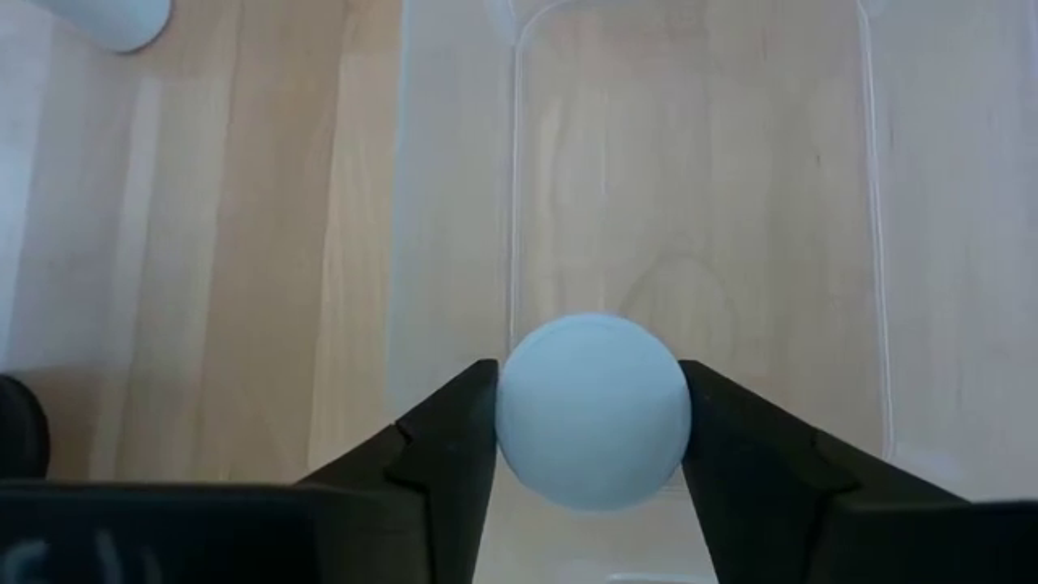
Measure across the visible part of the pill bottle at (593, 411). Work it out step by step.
Actual size ≈ 3.6 cm
Edge pixels: (593, 313), (593, 511)
Size in the image = 511 - 313 = 198 px
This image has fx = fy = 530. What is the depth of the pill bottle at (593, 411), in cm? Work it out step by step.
Depth = focal length · actual size / size in the image = 530 · 3.6 / 198 = 9.6 cm
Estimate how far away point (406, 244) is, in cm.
19.7
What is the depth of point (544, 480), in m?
0.094
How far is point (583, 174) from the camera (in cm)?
19.0
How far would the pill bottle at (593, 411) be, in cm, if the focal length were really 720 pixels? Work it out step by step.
Depth = focal length · actual size / size in the image = 720 · 3.6 / 198 = 13.1 cm
